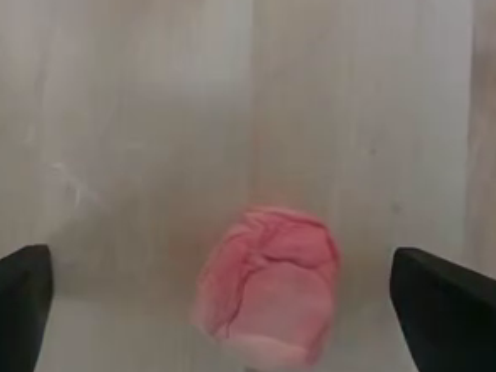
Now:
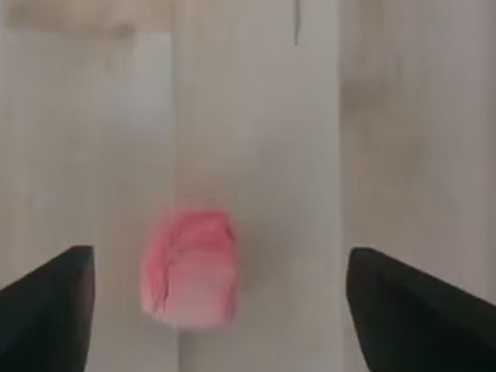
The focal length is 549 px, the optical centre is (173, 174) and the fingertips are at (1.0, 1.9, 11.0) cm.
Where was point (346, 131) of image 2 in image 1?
[478, 119]
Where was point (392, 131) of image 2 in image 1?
out of view
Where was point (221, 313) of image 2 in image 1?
[304, 348]
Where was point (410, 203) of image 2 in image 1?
out of view
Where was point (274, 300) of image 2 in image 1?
[376, 342]
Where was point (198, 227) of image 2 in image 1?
[282, 233]
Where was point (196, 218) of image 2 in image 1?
[280, 222]
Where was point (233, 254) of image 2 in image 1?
[328, 274]
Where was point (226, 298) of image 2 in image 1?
[314, 330]
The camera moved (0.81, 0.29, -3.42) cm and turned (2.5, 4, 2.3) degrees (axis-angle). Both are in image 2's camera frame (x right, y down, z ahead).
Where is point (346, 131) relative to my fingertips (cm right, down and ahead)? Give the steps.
Same point in image 1: (478, 119)
Lens distortion: small
Without the rotation = (478, 119) rotated by (-2.5, -4, -2.3) degrees = (427, 134)
Disparity in x = 427 - 346 = 81 px
Pixels from centre = 427 - 173 = 254 px
Depth = (focal length * move right - pixels from centre * move ahead) / disparity = (549 * 0.81 - 254 * (-3.42)) / 81 = (444.69 - (-868.68)) / 81 = 1313.37 / 81 = 16.2 cm
Right of the camera = (x - centre x) * depth / focal length = (346 - 173) * 16.2 / 549 = 5.1 cm
Down from the camera = (y - centre y) * depth / focal length = (131 - 174) * 16.2 / 549 = -1.3 cm
From the fingertips = (right, down, depth) - fingertips = (5.1, -1.3, 16.2) - (1.0, 1.9, 11.0) = (4.1, -3.2, 5.2) cm
Would the fingertips close on that exact spot? no
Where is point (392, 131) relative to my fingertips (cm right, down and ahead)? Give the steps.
Same point in image 1: out of view, so can't triangulate
Estimated depth: about 16.3 cm
Right of the camera = (x - centre x) * depth / focal length = (392 - 173) * 16.3 / 549 = 6.5 cm
Down from the camera = (y - centre y) * depth / focal length = (131 - 174) * 16.3 / 549 = -1.3 cm
From the fingertips = (right, down, depth) - fingertips = (6.5, -1.3, 16.3) - (1.0, 1.9, 11.0) = (5.5, -3.2, 5.3) cm
Would the fingertips close on that exact spot? no
